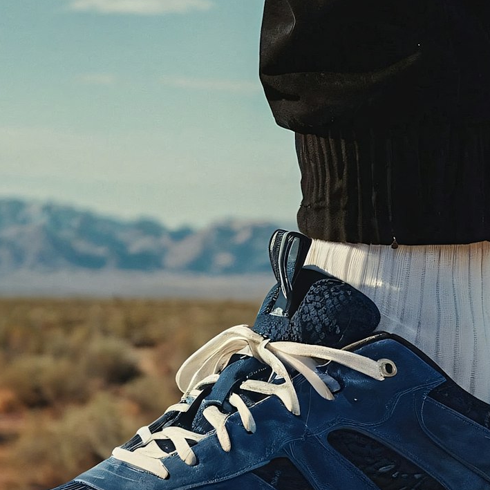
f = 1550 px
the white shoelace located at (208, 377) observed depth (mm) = 681
